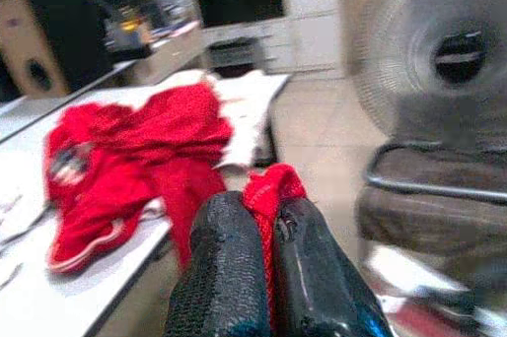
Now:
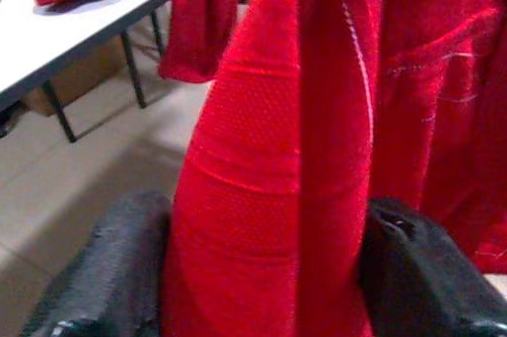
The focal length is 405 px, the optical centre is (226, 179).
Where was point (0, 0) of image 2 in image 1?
[21, 264]
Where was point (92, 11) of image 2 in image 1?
[102, 273]
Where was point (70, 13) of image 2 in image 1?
[82, 277]
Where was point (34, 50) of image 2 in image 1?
out of view
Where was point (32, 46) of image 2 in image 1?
[51, 334]
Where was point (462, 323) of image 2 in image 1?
on the gripper
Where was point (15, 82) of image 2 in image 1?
out of view
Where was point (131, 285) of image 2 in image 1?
on the gripper
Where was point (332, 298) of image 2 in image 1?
out of view
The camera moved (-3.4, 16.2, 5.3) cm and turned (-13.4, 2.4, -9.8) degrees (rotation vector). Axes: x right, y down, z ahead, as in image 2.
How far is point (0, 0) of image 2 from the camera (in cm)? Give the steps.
Same point in image 1: (21, 264)
Lens distortion: small
Corrected for the turn = (21, 264) rotated by (13.4, -2.4, 9.8) degrees = (-2, 132)
Parallax in y = 132 - 0 = 132 px
Pixels from centre = 132 - 179 = -47 px
Depth = (focal length × move down - pixels from centre × move ahead) / parallax = (405 × 16.2 - (-47) × 5.3) / 132 = (6561 - (-249.1)) / 132 = 6810.1 / 132 = 51.6 cm
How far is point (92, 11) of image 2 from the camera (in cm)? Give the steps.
Same point in image 1: (102, 273)
Lens distortion: small
Corrected for the turn = (102, 273) rotated by (13.4, -2.4, 9.8) degrees = (80, 154)
Parallax in y = 154 - 11 = 143 px
Pixels from centre = 154 - 179 = -25 px
Depth = (focal length × move down - pixels from centre × move ahead) / parallax = (405 × 16.2 - (-25) × 5.3) / 143 = (6561 - (-132.5)) / 143 = 6693.5 / 143 = 46.8 cm
